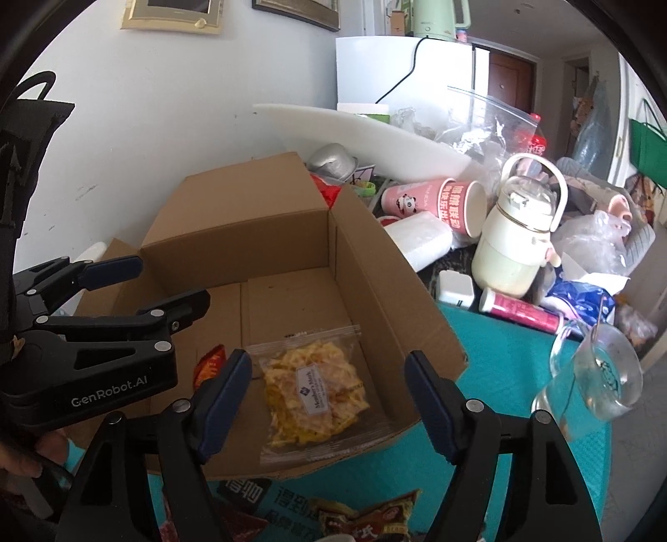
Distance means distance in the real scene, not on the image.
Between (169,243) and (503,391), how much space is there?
0.395 m

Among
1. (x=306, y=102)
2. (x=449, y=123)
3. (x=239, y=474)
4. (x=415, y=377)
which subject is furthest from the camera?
(x=306, y=102)

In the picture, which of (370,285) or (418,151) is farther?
(418,151)

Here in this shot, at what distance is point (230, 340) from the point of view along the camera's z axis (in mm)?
257

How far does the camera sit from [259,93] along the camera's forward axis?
51.7 centimetres

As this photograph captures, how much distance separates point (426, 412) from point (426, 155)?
363 millimetres

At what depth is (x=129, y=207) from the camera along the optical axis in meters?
0.334

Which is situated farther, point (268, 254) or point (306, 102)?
point (306, 102)

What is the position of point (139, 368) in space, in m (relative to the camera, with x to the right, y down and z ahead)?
(-0.068, 0.030, 0.070)

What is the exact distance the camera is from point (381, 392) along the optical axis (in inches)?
7.63

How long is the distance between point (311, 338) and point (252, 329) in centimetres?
8.1

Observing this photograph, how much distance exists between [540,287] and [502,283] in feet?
0.232

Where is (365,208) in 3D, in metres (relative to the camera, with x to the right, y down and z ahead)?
(0.032, -0.066, 0.214)

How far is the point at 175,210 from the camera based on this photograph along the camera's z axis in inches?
11.83

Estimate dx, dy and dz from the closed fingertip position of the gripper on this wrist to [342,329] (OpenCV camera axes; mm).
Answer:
(12, 4, 97)

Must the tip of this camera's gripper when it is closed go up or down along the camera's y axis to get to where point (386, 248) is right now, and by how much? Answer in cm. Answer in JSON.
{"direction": "up", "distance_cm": 6.3}

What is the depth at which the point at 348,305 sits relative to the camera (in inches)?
10.62

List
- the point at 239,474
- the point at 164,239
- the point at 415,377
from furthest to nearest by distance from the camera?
the point at 164,239 > the point at 239,474 > the point at 415,377

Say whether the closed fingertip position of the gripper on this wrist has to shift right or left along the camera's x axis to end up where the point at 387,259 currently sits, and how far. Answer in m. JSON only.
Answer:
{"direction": "right", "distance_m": 0.041}

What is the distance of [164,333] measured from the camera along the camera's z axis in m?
0.095

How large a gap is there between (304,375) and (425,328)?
10.5 centimetres

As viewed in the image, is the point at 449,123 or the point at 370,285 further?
the point at 449,123

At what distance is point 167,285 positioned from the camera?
0.289 metres

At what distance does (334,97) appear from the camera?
2.770ft

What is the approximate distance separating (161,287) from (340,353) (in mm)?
249

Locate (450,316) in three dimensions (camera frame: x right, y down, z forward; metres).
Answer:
(0.142, 0.037, 0.273)

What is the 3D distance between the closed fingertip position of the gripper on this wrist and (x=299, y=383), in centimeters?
7.8
